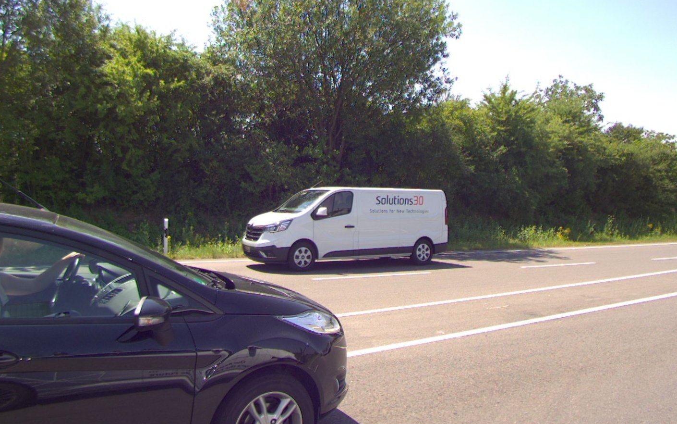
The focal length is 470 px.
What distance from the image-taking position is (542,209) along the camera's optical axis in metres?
28.6

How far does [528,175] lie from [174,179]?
1928 centimetres

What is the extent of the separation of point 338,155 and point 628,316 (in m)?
15.9

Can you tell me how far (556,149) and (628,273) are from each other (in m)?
18.0

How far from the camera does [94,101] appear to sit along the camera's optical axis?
14.4 m

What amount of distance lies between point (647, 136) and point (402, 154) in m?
25.3

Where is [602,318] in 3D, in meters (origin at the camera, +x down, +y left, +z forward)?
(1.39, -3.60, 6.77)

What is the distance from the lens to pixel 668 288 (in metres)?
9.31

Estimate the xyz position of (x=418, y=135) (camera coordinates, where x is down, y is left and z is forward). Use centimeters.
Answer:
(-327, -355, 2133)

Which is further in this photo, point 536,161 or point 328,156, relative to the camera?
point 536,161

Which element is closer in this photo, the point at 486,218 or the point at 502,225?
the point at 502,225

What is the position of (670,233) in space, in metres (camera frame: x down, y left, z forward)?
(1.14, -18.21, 27.31)

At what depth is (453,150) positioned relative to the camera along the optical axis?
21.9 meters

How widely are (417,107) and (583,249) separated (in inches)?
355

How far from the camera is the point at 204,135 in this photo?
746 inches

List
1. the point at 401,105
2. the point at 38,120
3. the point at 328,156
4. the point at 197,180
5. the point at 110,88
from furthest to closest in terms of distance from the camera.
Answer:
1. the point at 401,105
2. the point at 328,156
3. the point at 197,180
4. the point at 38,120
5. the point at 110,88

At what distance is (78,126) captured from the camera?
15.7 meters

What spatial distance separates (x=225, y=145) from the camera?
18.8 meters

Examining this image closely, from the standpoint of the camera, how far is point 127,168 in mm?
16886

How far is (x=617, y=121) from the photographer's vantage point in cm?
3831

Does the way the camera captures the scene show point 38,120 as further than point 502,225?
No

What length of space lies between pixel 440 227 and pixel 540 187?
17.3 metres

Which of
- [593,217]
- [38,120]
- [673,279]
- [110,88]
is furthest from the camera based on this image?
[593,217]
